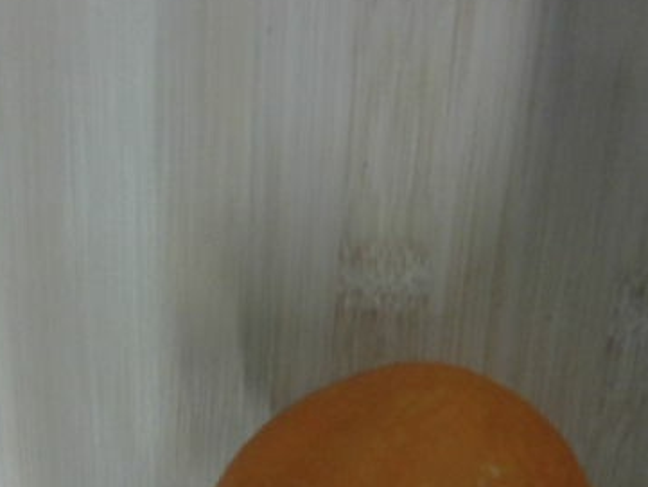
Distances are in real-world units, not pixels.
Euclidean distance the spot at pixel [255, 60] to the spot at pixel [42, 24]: 1.5 inches.
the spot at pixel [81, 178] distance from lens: 6.0 inches.
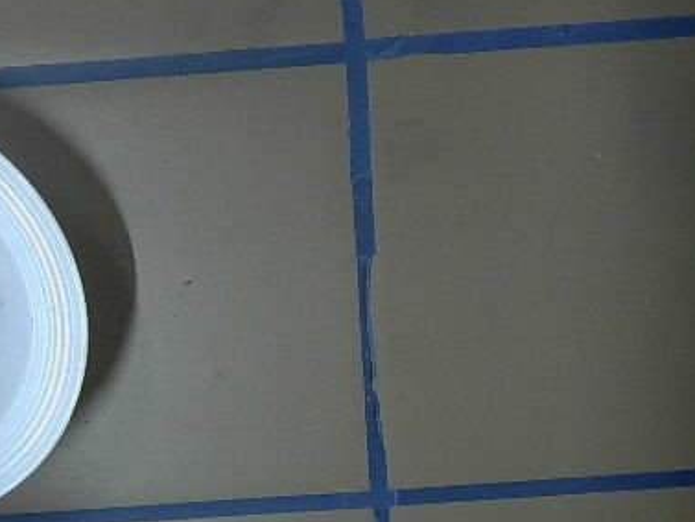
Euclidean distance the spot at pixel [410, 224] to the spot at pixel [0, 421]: 9.1 inches.
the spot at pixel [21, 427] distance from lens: 16.8 inches.
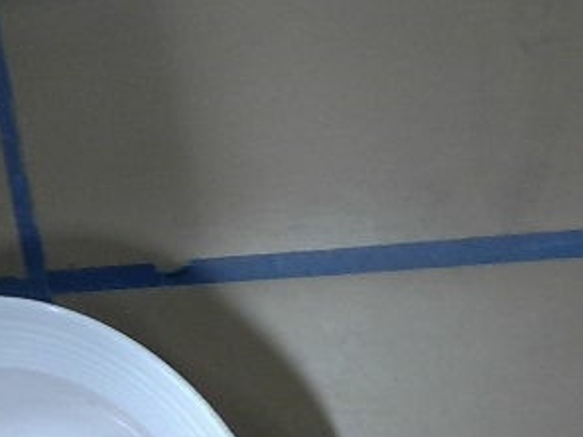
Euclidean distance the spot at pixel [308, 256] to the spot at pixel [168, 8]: 4.1 inches.
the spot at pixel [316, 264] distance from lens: 13.4 inches.
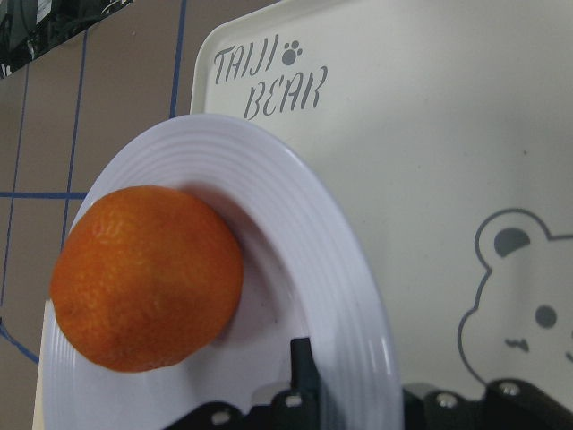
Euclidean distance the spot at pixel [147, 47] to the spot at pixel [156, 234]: 15.3 inches.
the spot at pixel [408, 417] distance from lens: 4.1 inches.
